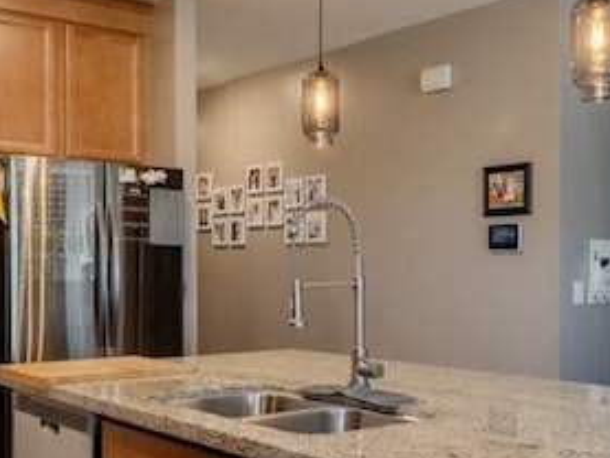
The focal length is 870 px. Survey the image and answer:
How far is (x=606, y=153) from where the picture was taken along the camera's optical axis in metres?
4.66

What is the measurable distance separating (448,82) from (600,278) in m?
1.40

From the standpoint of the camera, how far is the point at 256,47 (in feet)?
19.6

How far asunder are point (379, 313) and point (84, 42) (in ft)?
7.60

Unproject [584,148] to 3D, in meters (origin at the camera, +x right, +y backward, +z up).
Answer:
(1.46, -4.54, 0.42)

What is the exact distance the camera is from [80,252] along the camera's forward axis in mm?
4268

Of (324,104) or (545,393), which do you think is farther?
(324,104)

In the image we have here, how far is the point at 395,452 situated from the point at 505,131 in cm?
340

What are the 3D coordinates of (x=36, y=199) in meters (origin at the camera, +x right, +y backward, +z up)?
(-1.26, -4.19, 0.13)

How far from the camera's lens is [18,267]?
411cm

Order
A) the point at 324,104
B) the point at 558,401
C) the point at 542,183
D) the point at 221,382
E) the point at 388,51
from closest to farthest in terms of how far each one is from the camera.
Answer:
1. the point at 558,401
2. the point at 221,382
3. the point at 324,104
4. the point at 542,183
5. the point at 388,51

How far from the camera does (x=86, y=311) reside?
14.0 feet

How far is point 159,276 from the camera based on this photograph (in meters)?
4.51

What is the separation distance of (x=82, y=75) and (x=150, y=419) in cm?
307

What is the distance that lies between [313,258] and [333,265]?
232mm

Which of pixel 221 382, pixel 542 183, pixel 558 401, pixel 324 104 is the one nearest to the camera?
pixel 558 401

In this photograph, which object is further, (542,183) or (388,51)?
(388,51)

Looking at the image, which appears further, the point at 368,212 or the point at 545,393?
the point at 368,212

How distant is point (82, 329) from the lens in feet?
13.9

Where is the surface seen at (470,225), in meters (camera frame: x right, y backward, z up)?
(0.93, -4.87, 0.02)

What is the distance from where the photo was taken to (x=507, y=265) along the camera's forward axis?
183 inches

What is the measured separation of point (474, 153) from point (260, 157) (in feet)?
6.91

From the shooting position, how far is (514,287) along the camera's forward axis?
4.61 meters
